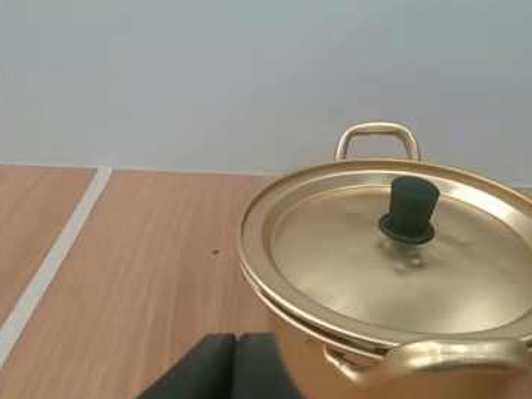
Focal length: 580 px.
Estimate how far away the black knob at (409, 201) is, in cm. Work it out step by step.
True span ~ 3.2 cm
Edge pixels: (404, 243), (412, 177)
Span in the image = sqrt((412 - 404)**2 + (243 - 177)**2) = 66 px
Distance = focal length * true span / span in the image = 580 * 3.2 / 66 = 28.1 cm
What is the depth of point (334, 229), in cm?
29.1
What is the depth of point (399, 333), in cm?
22.9
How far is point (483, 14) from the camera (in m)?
0.425
